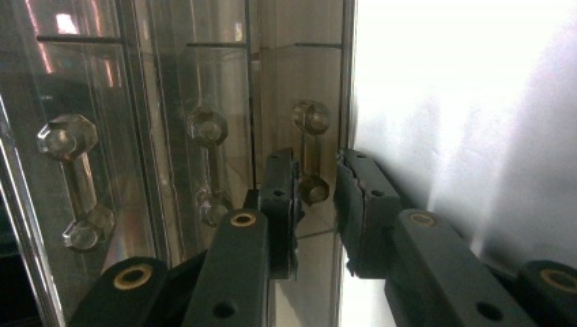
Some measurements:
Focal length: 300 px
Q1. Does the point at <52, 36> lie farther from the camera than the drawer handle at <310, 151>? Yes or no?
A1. no

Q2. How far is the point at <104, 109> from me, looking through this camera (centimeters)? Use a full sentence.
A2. Seen from the camera, the point at <104, 109> lies at a depth of 7.0 centimeters.

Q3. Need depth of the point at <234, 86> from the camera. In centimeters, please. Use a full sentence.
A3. The distance from the camera to the point at <234, 86> is 8.0 centimeters.

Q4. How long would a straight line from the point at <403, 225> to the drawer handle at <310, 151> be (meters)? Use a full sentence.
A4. The distance from the point at <403, 225> to the drawer handle at <310, 151> is 0.039 meters.

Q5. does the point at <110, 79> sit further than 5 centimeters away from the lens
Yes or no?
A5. yes

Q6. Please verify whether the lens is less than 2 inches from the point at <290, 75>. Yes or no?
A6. no

